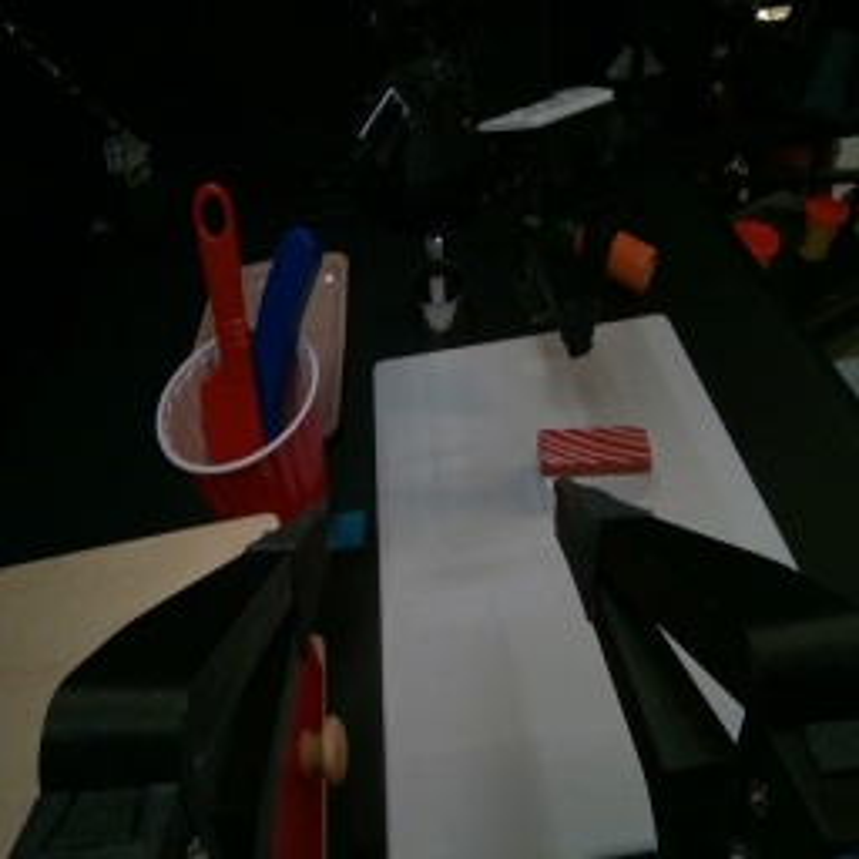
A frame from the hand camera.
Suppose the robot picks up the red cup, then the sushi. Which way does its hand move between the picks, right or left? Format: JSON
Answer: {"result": "right"}
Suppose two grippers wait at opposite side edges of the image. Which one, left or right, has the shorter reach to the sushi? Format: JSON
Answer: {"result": "right"}
